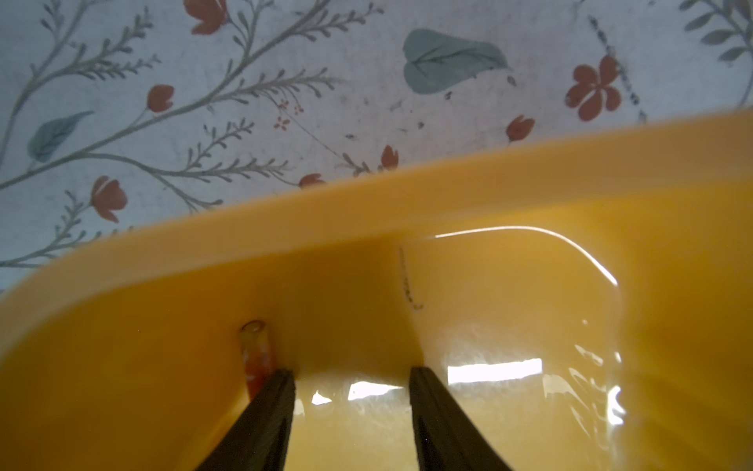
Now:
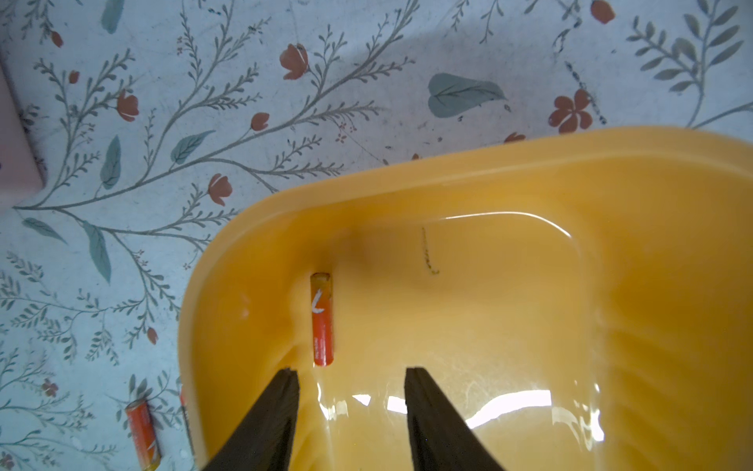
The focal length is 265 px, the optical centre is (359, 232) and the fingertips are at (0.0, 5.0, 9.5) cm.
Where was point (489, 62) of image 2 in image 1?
[487, 15]
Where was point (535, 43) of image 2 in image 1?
out of view
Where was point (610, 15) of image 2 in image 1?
out of view
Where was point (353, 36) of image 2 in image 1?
out of view
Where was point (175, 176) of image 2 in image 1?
[38, 181]
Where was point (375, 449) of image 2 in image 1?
out of view
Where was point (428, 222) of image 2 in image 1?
[409, 242]
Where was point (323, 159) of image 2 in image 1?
[258, 154]
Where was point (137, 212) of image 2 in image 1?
out of view
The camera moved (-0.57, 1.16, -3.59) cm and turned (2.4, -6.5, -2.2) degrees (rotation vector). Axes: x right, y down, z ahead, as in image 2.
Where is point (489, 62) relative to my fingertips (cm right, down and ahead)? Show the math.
In image 1: (487, 15)
Lens distortion: small
Corrected for the turn = (487, 15) rotated by (-2.4, 6.5, 2.2) degrees = (530, 25)
Disparity in x = 530 - 489 = 41 px
Pixels from centre = 530 - 359 = 171 px
Depth = (focal length * move right - pixels from centre * move ahead) / disparity = (265 * (-0.57) - 171 * (-3.59)) / 41 = (-151.05 - (-613.89)) / 41 = 462.84 / 41 = 11.3 cm
Right of the camera ~ 5.6 cm
Down from the camera ~ -6.8 cm
Offset = (right, down, depth) - fingertips = (5.6, -6.8, 11.3) - (0.0, 5.0, 9.5) = (5.6, -11.8, 1.8) cm
Is that point where the fingertips would close? no
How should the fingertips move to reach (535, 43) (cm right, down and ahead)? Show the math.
In image 1: out of view, so can't triangulate
Depth by eye ~ 11.1 cm
Right of the camera ~ 7.5 cm
Down from the camera ~ -7.5 cm
Offset = (right, down, depth) - fingertips = (7.5, -7.5, 11.1) - (0.0, 5.0, 9.5) = (7.5, -12.5, 1.6) cm
Is that point where the fingertips would close? no
